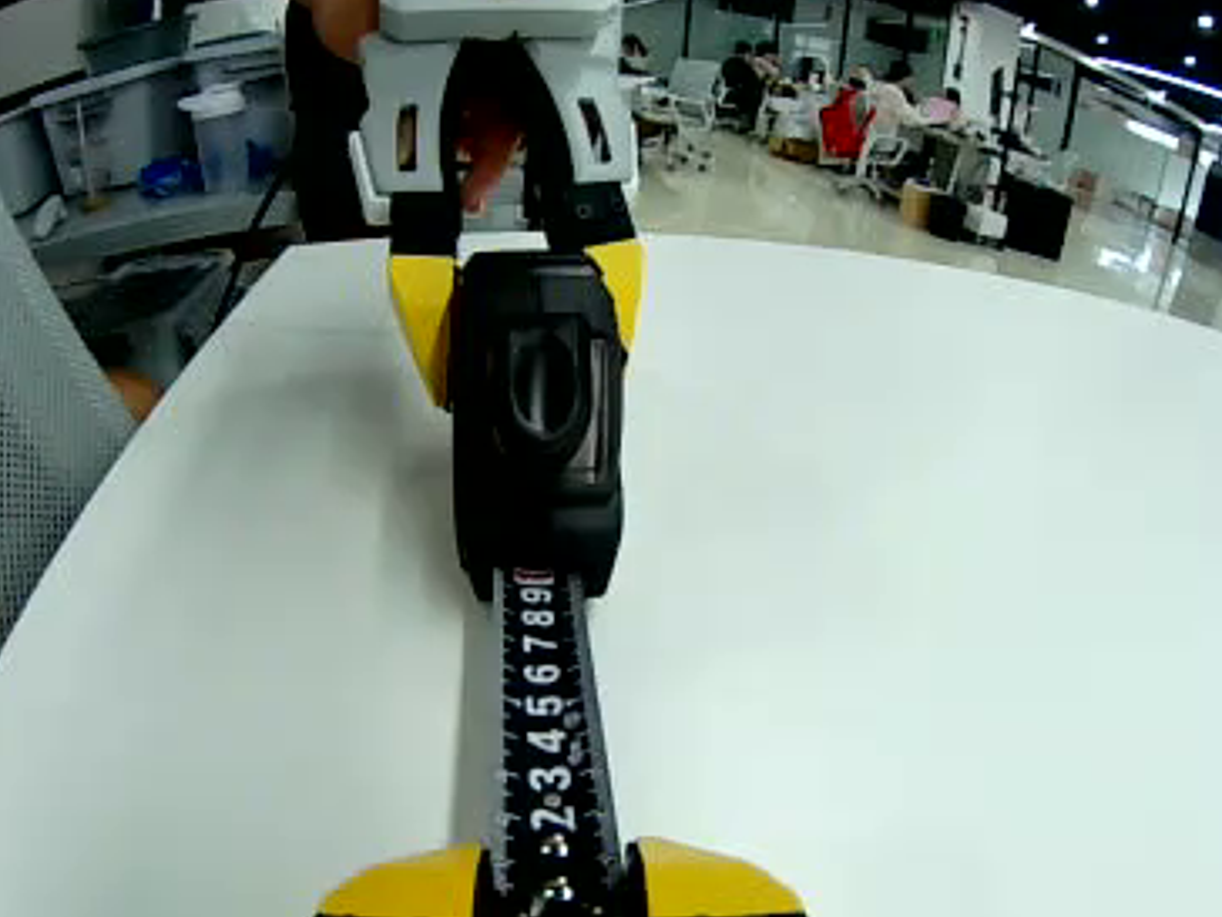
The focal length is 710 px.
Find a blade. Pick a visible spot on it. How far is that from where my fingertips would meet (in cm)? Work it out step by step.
Where the fingertips would meet: pixel (589, 834), depth ~ 12.5 cm
Blade: pixel (558, 841), depth ~ 11.6 cm
Ahead = object depth - fingertip depth = 11.6 - 12.5 = -0.9 cm
Right of the fingertips ~ -0.6 cm
Down from the fingertips ~ -0.3 cm
Straight-line distance = sqrt(ahead**2 + right**2 + down**2) = sqrt((-0.9)**2 + (-0.6)**2 + (-0.3)**2) = 1.1 cm
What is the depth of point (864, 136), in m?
3.936
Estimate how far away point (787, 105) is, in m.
4.581
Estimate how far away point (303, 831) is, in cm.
14.0
